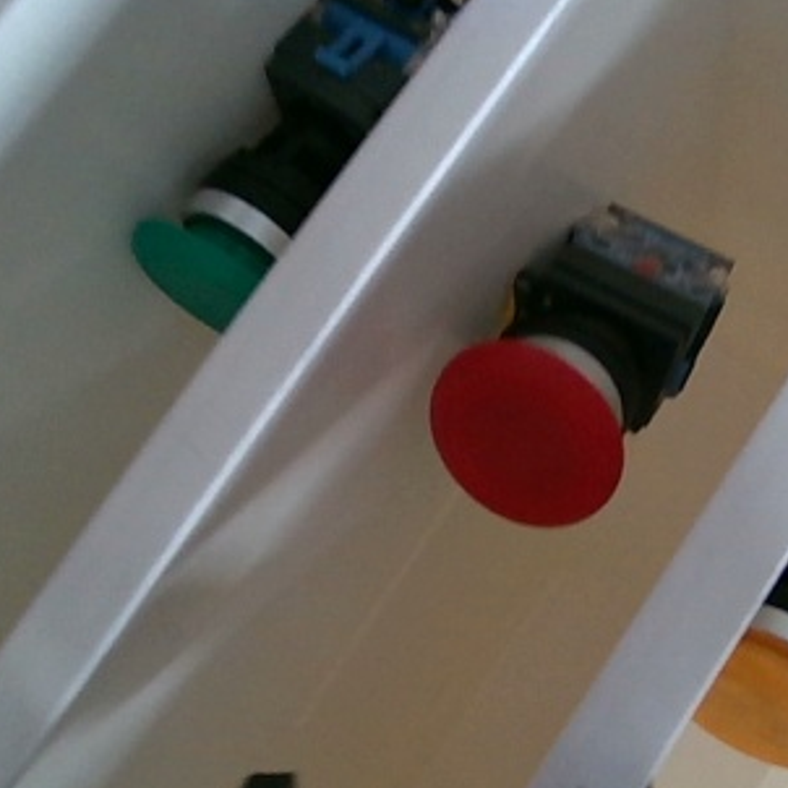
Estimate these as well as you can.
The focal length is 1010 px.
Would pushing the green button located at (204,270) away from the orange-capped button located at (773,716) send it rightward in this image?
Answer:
no
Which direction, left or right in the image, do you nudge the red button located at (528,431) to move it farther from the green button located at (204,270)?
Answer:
right
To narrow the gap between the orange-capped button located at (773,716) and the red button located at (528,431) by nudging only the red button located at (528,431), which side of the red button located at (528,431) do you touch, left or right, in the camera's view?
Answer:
left
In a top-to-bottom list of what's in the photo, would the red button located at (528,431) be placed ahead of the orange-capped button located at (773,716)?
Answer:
yes
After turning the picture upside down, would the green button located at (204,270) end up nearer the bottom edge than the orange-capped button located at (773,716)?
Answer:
yes
